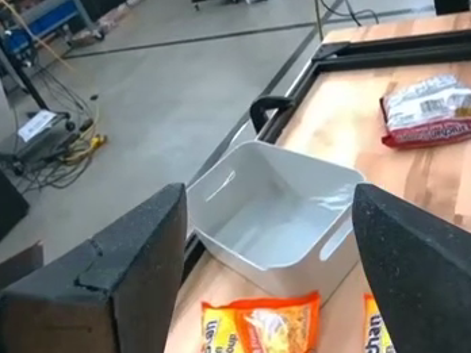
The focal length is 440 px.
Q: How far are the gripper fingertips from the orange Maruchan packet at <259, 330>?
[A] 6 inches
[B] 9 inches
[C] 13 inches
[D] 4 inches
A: C
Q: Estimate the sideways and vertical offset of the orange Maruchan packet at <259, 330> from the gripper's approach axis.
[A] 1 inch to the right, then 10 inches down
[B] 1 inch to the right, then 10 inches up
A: A
